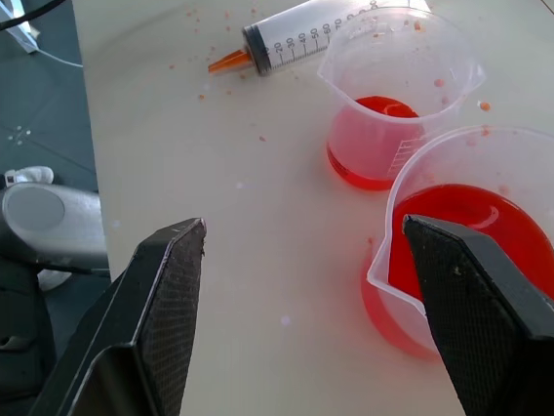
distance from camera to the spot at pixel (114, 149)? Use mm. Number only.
291
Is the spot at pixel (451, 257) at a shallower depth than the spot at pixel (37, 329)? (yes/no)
yes
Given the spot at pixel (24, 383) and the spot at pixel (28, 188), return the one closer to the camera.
spot at pixel (24, 383)
